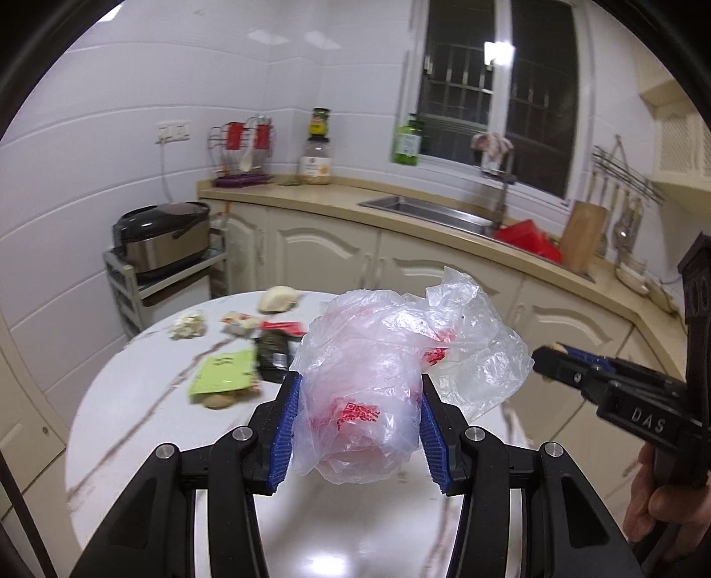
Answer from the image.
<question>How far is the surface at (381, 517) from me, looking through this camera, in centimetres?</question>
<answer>20.1 centimetres</answer>
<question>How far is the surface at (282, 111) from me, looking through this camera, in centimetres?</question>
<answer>113.4 centimetres</answer>
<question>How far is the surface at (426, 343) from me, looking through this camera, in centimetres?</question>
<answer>13.3 centimetres</answer>
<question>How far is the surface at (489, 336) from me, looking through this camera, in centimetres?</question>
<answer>15.0 centimetres</answer>
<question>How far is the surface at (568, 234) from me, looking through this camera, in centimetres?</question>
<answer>77.3 centimetres</answer>
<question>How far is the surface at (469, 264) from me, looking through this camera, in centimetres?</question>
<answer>76.2 centimetres</answer>
